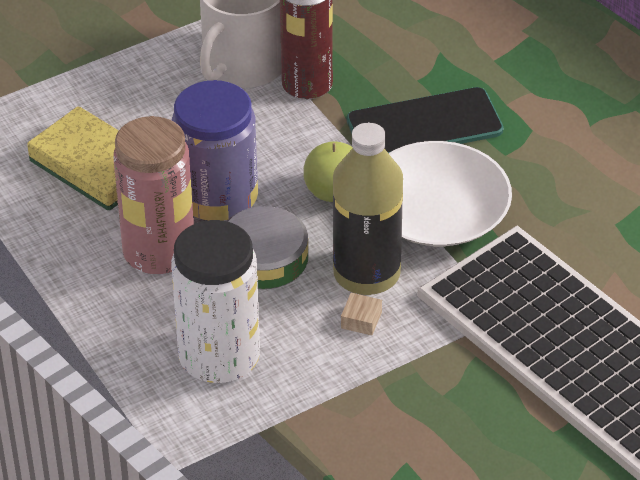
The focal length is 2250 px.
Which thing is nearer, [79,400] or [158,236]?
[79,400]

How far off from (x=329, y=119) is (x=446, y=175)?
148 mm

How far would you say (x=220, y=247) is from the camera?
1.975m

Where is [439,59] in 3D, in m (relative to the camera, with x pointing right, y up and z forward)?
(0.126, 0.190, 2.370)

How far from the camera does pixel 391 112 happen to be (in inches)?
90.54

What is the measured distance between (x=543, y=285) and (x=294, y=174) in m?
0.291

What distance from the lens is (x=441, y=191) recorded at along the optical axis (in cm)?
222.5

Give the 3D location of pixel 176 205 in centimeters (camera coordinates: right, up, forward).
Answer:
(-13.4, 3.2, 209.1)

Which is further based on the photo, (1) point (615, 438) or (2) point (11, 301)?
(2) point (11, 301)

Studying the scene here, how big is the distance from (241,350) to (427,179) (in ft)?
1.036

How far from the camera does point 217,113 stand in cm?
213.1

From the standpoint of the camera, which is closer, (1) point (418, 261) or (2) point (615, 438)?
(2) point (615, 438)

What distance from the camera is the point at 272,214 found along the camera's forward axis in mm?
2160

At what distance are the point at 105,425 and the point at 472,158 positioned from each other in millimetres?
862

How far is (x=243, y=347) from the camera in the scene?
6.654 ft

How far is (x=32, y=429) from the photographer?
1.542 metres

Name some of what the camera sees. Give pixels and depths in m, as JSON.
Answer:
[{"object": "bottle", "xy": [367, 215], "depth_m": 2.057}, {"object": "keyboard", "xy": [550, 336], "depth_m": 2.072}]

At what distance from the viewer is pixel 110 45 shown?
238.9 cm
